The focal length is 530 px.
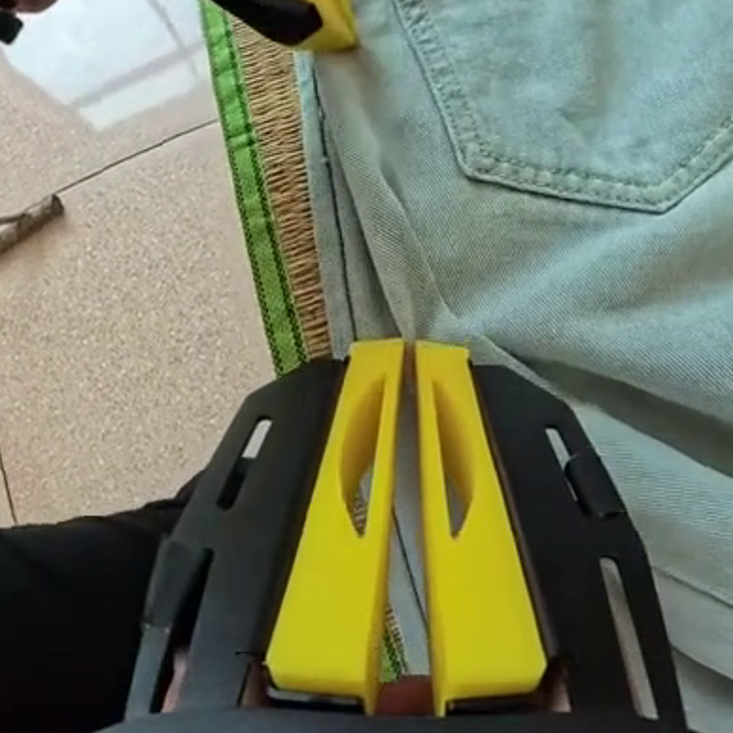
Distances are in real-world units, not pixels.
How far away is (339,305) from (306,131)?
0.064m

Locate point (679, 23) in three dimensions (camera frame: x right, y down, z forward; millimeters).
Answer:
(119, -133, 155)

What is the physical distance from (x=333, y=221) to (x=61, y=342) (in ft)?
2.355

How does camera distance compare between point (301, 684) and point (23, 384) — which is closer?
point (301, 684)

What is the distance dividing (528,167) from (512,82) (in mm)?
35

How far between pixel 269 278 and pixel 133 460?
2.032 feet

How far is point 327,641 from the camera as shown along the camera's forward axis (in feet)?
0.204

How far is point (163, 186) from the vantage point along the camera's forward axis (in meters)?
0.704

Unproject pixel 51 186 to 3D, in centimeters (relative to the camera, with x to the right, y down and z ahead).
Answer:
(-51.0, -28.6, 73.9)

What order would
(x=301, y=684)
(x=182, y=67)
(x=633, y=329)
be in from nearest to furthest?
(x=301, y=684)
(x=633, y=329)
(x=182, y=67)

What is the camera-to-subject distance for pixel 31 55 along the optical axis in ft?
2.525

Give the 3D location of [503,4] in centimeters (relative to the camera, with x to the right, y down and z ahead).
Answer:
(5.0, -13.6, 16.7)

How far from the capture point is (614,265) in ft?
0.491

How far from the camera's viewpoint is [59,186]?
736 mm

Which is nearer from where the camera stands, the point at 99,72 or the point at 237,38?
the point at 237,38

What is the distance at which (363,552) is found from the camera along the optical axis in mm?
73

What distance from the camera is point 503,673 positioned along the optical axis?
0.191ft

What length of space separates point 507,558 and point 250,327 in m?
0.634

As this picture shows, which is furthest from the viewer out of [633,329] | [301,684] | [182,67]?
[182,67]

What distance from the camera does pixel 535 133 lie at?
162 millimetres

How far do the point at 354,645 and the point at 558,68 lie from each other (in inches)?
7.38

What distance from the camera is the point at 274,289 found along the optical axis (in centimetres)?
17.1

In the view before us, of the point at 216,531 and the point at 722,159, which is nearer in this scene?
the point at 216,531
